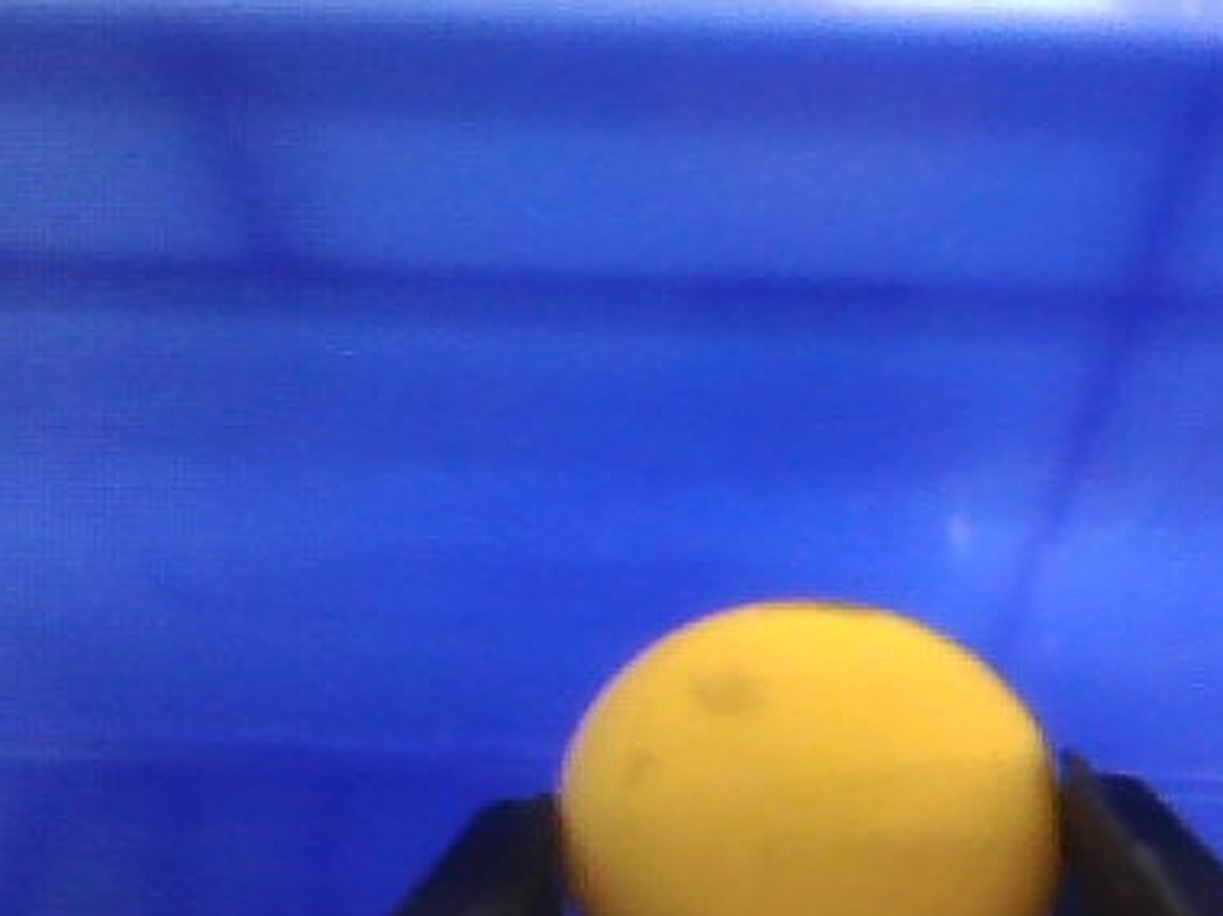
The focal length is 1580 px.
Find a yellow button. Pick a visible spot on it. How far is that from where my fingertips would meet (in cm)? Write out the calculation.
Where the fingertips would meet: at (821, 908), depth ≈ 11.7 cm
Yellow button: at (808, 791), depth ≈ 10.5 cm
Ahead = object depth - fingertip depth = 10.5 - 11.7 = -1.2 cm
Right of the fingertips ≈ -0.1 cm
Down from the fingertips ≈ -1.1 cm
Straight-line distance = sqrt(ahead^2 + right^2 + down^2) = sqrt((-1.2)^2 + (-0.1)^2 + (-1.1)^2) = 1.6 cm
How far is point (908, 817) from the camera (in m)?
0.105
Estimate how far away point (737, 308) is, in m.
0.138
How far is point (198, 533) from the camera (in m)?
0.176
